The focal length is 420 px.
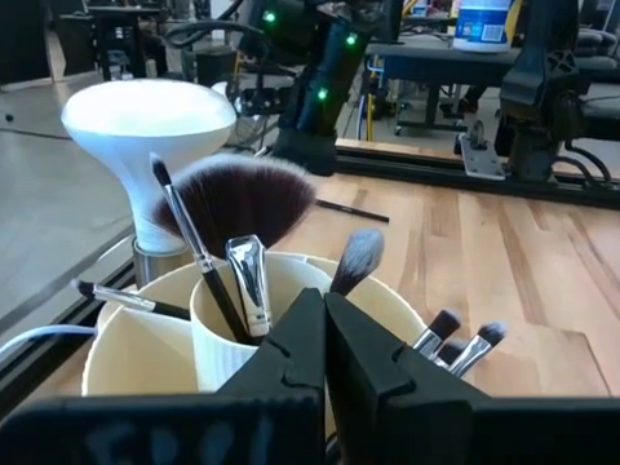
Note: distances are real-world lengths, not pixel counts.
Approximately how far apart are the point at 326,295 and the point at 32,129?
4.12m

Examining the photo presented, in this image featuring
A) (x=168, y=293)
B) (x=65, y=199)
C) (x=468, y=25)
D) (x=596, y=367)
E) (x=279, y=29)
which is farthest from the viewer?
(x=65, y=199)

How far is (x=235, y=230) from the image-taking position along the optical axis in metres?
0.19

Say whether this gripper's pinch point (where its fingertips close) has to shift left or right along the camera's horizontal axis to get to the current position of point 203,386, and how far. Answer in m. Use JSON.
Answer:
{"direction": "left", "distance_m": 0.048}

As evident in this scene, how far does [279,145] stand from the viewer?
0.45m

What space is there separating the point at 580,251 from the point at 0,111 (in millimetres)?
4685

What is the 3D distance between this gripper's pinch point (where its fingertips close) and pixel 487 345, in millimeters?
80

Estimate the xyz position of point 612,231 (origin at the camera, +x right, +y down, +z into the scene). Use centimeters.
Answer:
(34.7, -0.1, 49.4)

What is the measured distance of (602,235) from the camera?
486mm

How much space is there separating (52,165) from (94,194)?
65.9cm

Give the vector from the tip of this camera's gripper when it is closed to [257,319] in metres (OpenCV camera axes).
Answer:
(-0.028, 0.018, 0.073)

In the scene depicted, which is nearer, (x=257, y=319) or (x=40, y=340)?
(x=257, y=319)

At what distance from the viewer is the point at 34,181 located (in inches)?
100.56

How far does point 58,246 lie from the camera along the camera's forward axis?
193.6 cm

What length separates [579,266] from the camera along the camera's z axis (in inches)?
16.74

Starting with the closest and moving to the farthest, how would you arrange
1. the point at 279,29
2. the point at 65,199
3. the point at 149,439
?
1. the point at 149,439
2. the point at 279,29
3. the point at 65,199

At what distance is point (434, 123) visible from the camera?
3588mm

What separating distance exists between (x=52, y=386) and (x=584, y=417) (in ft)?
1.00

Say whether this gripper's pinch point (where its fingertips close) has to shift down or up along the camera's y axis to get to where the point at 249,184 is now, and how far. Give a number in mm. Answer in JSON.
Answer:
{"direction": "up", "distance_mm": 42}

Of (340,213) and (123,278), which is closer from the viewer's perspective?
(123,278)

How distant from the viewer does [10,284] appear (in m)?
1.66

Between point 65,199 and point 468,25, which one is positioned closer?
point 468,25

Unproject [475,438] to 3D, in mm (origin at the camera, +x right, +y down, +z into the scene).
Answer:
(15, 19, 39)

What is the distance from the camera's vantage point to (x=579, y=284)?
397 millimetres

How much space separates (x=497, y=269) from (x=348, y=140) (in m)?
0.40

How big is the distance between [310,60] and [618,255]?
37.8 cm

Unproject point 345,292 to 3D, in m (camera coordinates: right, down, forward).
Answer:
(0.012, 0.020, 0.143)
